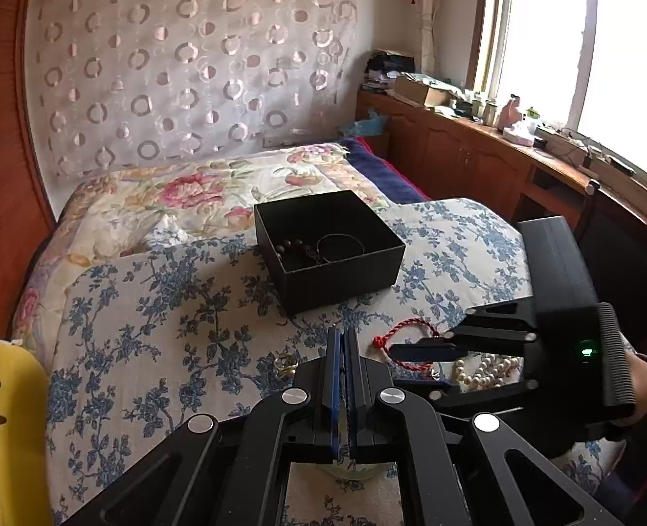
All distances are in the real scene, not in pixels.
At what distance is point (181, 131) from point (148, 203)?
3.390ft

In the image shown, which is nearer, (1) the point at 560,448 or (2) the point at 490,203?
(1) the point at 560,448

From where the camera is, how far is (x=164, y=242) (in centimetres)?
76.5

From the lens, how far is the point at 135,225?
2.909 feet

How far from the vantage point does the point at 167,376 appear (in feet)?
0.748

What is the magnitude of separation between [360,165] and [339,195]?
1050mm

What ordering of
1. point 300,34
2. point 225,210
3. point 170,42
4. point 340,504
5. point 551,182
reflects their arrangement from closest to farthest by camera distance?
point 340,504 < point 225,210 < point 551,182 < point 170,42 < point 300,34

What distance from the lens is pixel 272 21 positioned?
4.951ft

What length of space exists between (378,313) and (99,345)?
11.67 inches

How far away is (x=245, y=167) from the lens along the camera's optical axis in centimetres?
126.8

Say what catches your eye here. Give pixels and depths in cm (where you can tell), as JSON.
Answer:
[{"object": "floral quilt", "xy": [186, 193], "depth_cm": 107.2}, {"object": "red cord bracelet", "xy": [411, 328]}, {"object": "cluttered wooden cabinet", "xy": [465, 149], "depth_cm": 140.5}, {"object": "open black box", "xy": [328, 247], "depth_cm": 37.0}, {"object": "gold ring", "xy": [286, 363]}]

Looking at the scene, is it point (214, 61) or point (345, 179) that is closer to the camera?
point (345, 179)

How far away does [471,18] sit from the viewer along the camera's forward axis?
4.424ft

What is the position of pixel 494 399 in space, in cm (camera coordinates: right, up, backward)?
(10.0, -8.1, -14.3)

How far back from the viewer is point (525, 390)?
0.444 ft

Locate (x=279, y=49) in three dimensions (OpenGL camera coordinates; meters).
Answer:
(-0.323, 1.450, -1.658)

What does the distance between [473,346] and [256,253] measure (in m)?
0.265

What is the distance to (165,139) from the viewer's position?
5.645 ft
